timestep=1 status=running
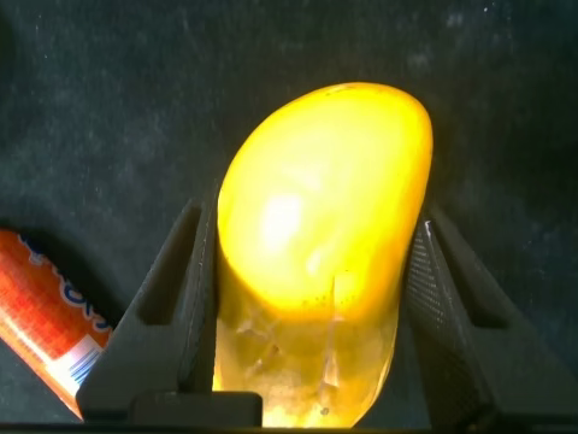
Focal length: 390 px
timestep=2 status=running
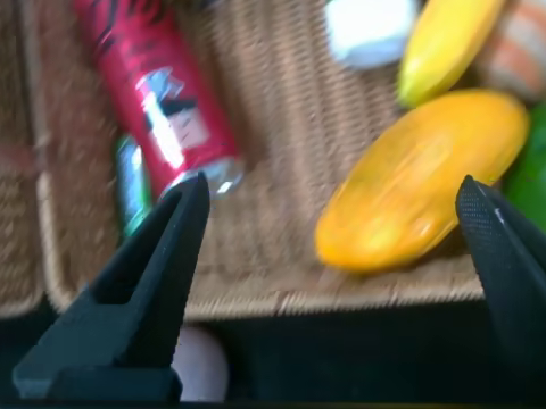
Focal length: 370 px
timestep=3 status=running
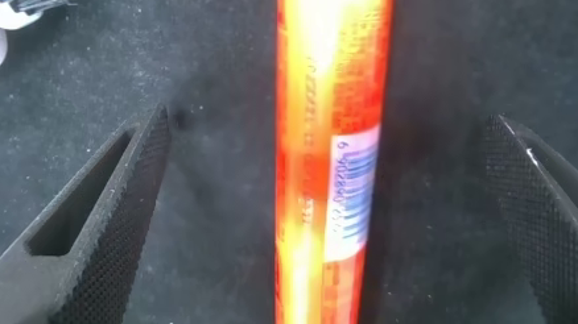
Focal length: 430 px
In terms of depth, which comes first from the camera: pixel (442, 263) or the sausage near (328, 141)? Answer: sausage near (328, 141)
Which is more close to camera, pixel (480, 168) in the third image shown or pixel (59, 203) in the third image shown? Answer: pixel (59, 203) in the third image shown
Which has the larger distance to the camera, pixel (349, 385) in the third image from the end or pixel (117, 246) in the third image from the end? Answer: pixel (117, 246) in the third image from the end
